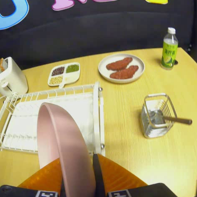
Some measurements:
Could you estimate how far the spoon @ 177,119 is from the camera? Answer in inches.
Estimated at 10.8 in.
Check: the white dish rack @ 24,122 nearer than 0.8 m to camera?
yes
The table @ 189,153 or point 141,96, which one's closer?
Pretty sure it's the table @ 189,153.
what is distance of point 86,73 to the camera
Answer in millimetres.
The depth is 607 mm.
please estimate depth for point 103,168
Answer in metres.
Somewhere near 0.106 m.
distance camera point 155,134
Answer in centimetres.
The depth is 33.9 cm.
